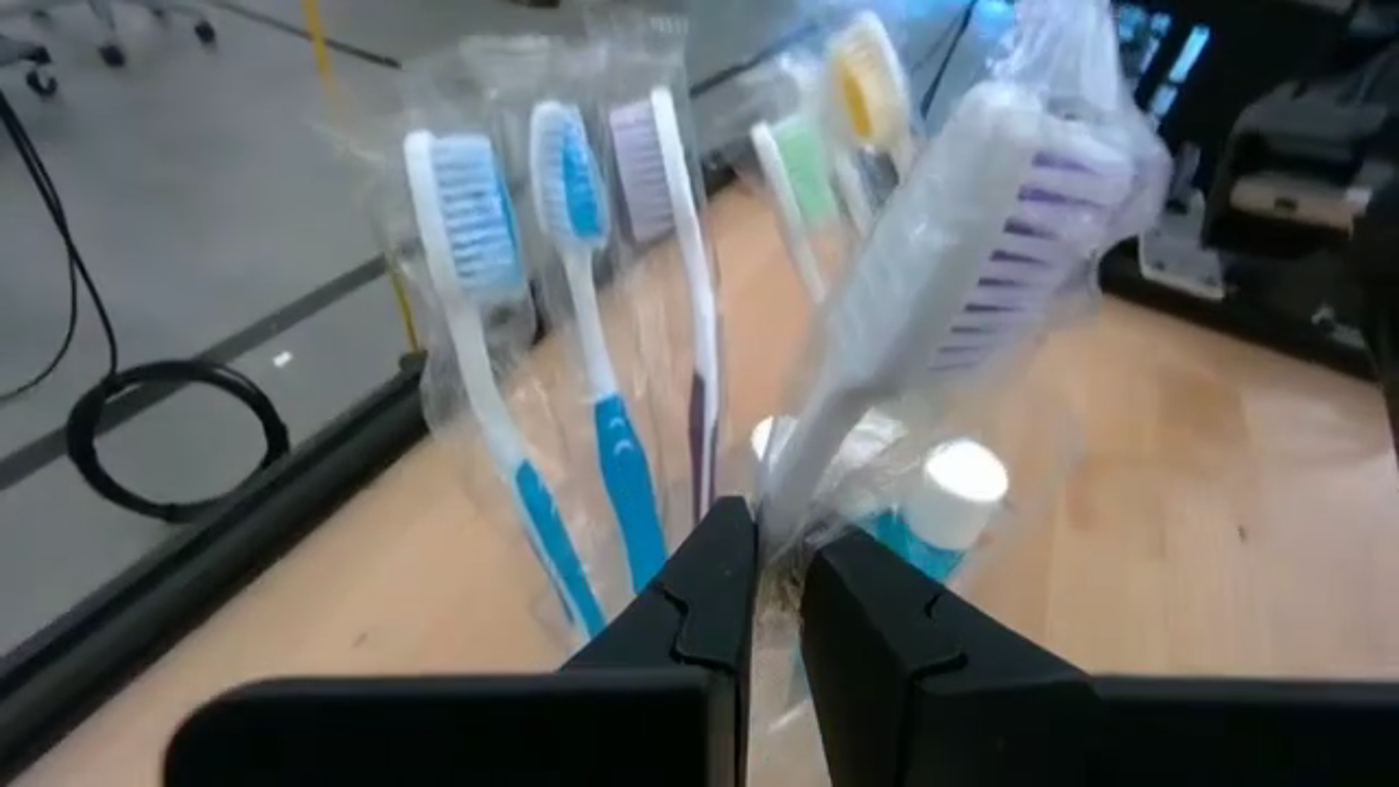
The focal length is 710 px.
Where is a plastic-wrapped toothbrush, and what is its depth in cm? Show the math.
Location: (993, 226)
Edge pixels: (764, 538), (1072, 121)
Size in pixels = √((1072 − 764)² + (538 − 121)²) = 518 px
True size ≈ 6.2 cm
Distance = focal length × true size ÷ size in pixels = 710 × 6.2 ÷ 518 = 8.5 cm
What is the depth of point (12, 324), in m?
1.484
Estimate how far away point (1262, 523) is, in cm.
32.1
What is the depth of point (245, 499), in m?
0.235
